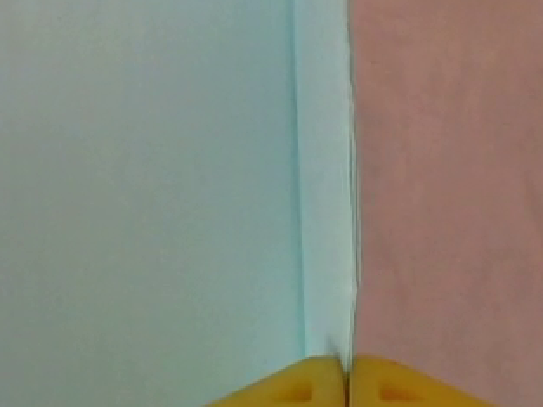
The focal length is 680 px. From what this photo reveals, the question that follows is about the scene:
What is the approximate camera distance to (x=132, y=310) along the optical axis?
0.417 feet

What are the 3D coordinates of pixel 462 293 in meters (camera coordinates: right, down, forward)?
(0.063, 0.030, 0.223)

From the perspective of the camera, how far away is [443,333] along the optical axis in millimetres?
214

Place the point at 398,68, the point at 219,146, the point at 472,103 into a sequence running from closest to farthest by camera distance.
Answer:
the point at 219,146 → the point at 398,68 → the point at 472,103

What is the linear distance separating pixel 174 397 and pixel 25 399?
2.8cm

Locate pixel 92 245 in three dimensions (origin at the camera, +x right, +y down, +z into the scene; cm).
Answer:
(-3.1, 0.7, 12.3)

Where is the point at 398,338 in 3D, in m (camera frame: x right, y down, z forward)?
(0.037, 0.039, 0.197)

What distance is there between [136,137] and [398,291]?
101 millimetres

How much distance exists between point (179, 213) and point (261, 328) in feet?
0.10

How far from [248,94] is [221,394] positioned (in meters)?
0.06

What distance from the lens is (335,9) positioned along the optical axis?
14.6 centimetres

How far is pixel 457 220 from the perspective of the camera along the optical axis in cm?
22.3

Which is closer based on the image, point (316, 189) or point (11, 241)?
point (11, 241)

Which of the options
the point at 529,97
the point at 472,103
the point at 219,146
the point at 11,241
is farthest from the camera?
the point at 529,97

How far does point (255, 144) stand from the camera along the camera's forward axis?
0.15m

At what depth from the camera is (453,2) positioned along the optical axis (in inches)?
9.04

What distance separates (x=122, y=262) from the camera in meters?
0.13

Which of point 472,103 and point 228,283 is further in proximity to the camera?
point 472,103

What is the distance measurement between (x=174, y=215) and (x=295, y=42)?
4.9 cm

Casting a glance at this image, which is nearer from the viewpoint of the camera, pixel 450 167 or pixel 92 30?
pixel 92 30

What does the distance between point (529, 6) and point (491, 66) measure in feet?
0.16

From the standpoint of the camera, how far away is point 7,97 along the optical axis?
11.4cm

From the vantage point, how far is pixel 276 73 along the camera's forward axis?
150 millimetres
